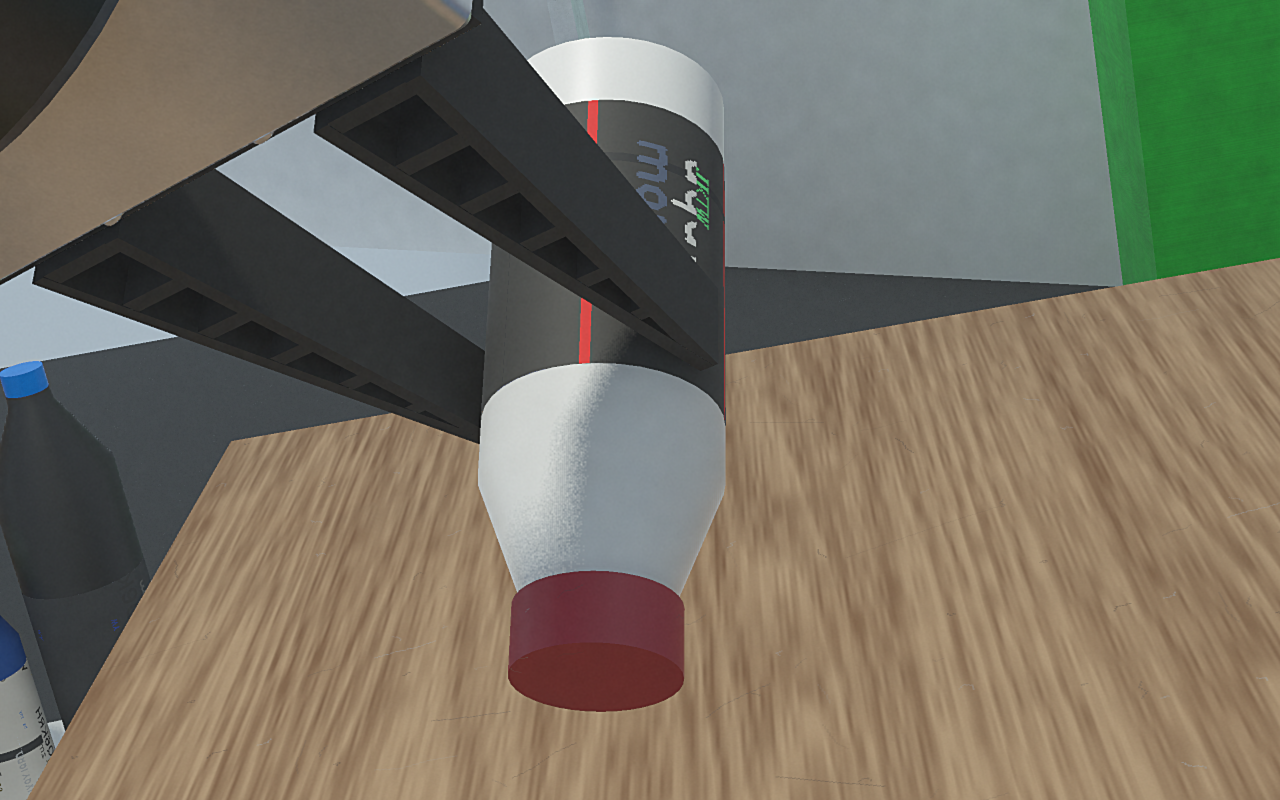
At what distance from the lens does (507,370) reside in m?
0.378

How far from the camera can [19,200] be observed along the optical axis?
324mm

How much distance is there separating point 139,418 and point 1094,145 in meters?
1.877

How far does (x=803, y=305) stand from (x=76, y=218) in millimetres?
3725

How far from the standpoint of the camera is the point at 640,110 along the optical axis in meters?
0.399

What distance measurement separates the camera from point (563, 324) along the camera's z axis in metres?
0.375

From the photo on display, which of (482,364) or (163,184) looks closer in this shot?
(163,184)

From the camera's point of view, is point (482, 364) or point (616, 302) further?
point (482, 364)

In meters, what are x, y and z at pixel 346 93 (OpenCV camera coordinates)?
(-0.043, -0.044, 0.311)

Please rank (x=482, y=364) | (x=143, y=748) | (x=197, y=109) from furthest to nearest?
(x=143, y=748), (x=482, y=364), (x=197, y=109)

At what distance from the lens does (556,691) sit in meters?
0.369

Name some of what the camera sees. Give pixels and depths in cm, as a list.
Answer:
- bottle [608,407]: 36.6 cm

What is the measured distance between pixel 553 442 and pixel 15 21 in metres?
0.127

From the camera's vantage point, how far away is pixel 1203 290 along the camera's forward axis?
1.086m

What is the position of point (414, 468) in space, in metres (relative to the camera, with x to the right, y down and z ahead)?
(-0.112, 0.034, 1.062)

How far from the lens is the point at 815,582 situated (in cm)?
84.8

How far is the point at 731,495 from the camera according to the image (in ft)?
3.117

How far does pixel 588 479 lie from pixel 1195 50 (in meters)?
2.727
